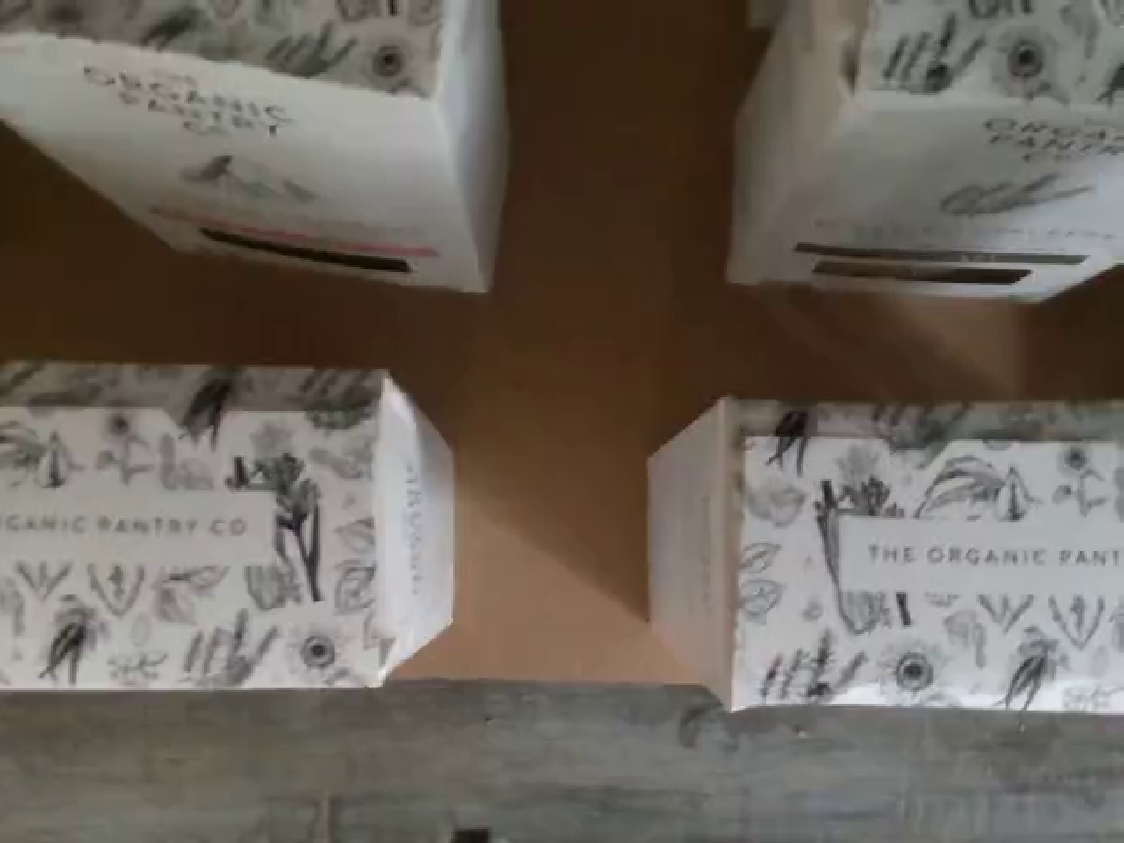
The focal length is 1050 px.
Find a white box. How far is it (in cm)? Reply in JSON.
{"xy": [216, 527], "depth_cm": 20.8}
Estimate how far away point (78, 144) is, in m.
0.28
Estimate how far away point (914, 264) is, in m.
0.36
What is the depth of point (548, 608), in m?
0.39
